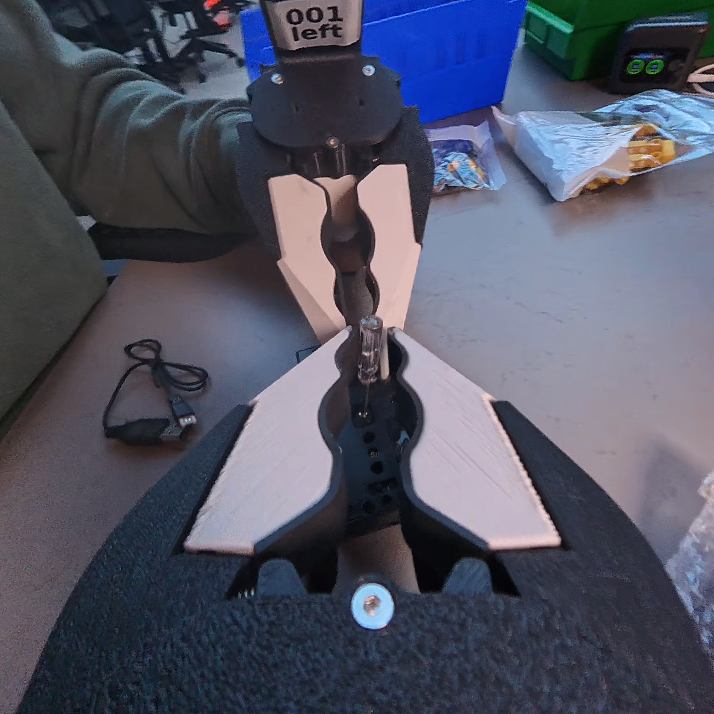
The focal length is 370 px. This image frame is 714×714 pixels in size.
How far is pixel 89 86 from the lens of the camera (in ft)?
1.06

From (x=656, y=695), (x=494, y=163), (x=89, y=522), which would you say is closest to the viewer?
(x=656, y=695)

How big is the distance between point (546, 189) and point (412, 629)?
1.218ft

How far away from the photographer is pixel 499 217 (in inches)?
12.31

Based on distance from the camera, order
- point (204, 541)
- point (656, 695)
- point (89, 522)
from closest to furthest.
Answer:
1. point (656, 695)
2. point (204, 541)
3. point (89, 522)

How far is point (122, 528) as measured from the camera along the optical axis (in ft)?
0.22

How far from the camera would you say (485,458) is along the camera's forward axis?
0.255 ft

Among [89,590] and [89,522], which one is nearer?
[89,590]

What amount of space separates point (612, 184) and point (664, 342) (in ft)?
0.59

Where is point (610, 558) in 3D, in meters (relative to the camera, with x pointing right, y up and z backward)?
(0.042, -0.034, -0.058)

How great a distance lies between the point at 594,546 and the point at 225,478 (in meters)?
0.07

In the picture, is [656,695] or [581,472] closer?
[656,695]

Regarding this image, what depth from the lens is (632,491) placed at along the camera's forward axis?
0.537 ft

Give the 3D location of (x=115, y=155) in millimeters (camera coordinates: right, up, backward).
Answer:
(-200, 167, -327)

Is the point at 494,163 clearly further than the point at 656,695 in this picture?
Yes

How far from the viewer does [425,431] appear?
0.282 ft

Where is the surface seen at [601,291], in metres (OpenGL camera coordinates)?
(0.166, 0.044, -0.243)

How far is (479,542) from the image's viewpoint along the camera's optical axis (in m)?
0.06

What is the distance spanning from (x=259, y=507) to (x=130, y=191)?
36.2 centimetres

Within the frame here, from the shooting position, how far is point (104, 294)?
13.12 inches

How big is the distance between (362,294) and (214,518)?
0.723ft

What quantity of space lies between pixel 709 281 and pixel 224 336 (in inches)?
13.07

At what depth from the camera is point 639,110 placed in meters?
0.34
